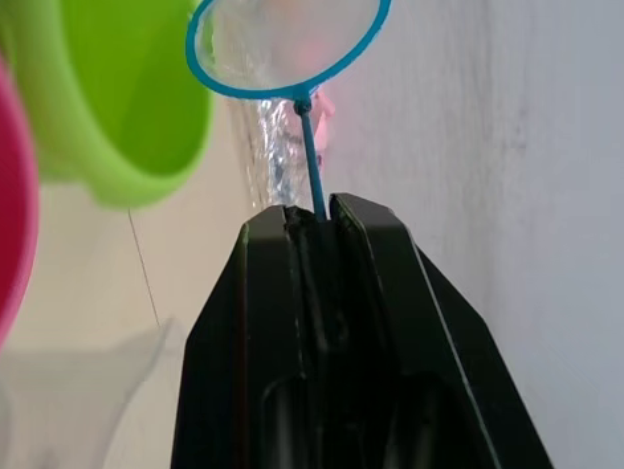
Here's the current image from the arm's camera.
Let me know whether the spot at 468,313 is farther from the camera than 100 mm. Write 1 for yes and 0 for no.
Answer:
0
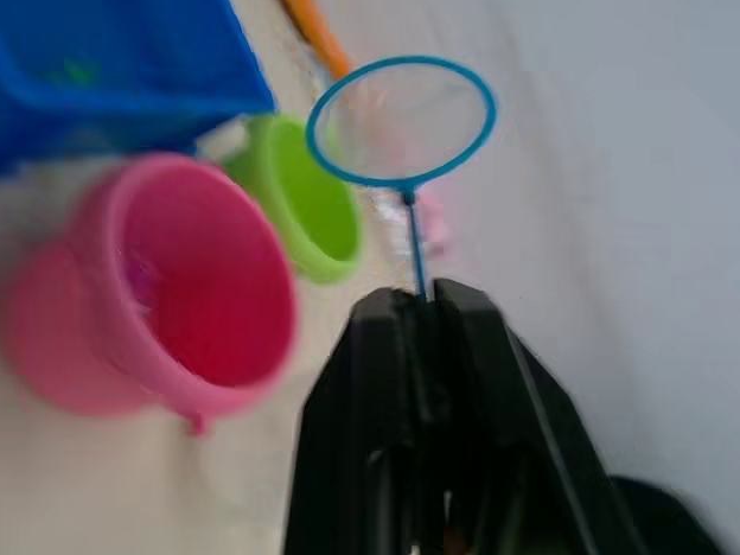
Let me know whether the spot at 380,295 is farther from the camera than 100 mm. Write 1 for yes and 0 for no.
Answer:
0
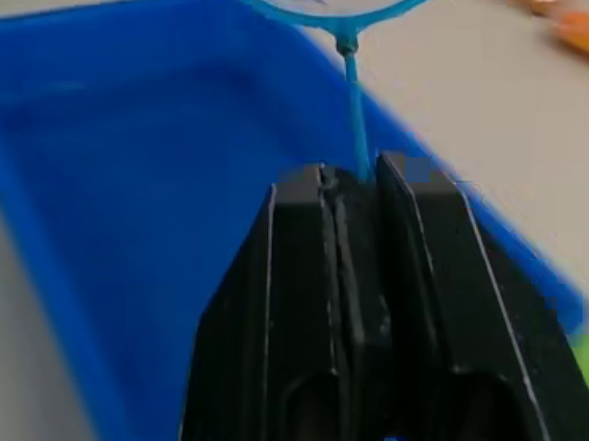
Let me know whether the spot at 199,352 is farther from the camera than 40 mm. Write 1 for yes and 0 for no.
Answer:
1
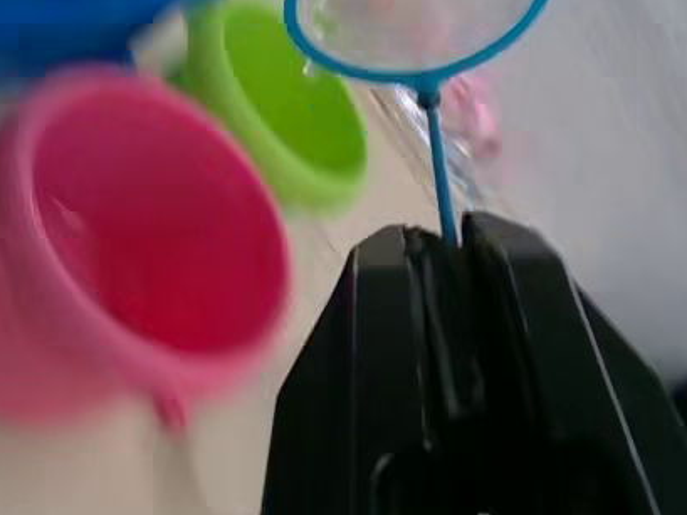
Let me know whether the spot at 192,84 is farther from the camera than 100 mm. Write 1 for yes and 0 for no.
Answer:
1
